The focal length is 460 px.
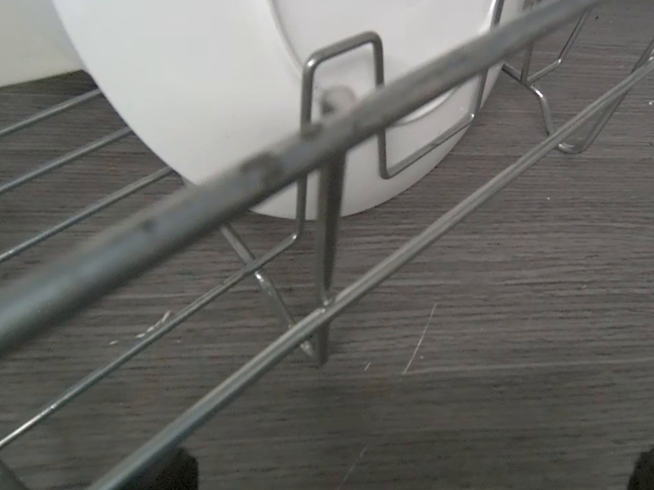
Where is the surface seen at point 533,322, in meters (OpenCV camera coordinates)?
(0.078, 0.028, 0.162)

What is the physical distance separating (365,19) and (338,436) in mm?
120

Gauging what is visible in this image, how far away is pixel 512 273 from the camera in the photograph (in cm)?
17.4

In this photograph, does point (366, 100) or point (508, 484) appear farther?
point (508, 484)

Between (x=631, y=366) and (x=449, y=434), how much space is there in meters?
0.072

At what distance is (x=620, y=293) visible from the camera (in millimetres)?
165

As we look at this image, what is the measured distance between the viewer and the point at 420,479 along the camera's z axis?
140mm

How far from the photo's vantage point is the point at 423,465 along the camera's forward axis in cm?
14.2

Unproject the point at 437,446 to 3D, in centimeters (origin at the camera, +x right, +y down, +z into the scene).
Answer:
(3.6, 6.0, 14.4)

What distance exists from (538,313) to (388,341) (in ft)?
0.193

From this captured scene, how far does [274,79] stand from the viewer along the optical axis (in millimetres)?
125

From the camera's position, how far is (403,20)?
137 millimetres

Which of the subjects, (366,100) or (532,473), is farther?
(532,473)

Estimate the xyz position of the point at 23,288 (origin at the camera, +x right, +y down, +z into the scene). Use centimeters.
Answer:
(-2.4, 0.3, 4.3)

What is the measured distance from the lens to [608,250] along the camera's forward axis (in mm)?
176

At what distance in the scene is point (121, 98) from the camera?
12.3 centimetres

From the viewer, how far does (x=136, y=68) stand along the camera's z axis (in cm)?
11.9

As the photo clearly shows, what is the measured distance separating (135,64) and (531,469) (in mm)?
154

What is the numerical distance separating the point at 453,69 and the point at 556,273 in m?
0.142
